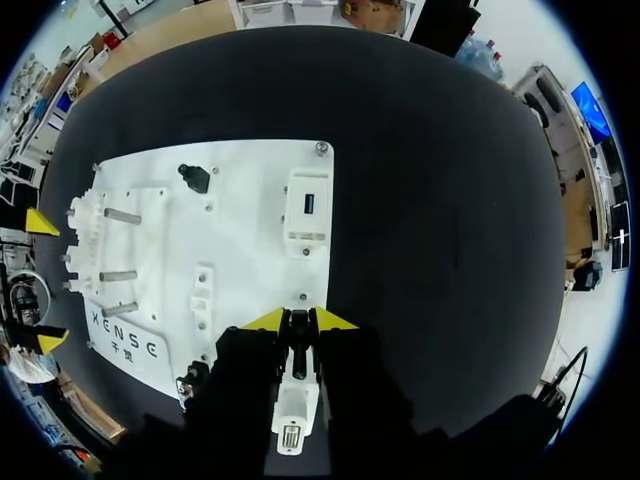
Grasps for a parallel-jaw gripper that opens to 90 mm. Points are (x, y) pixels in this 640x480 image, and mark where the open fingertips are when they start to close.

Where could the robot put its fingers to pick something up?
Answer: [[272, 208], [345, 213]]

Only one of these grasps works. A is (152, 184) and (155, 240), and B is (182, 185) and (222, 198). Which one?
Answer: B

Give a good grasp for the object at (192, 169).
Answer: [[181, 201], [229, 167]]

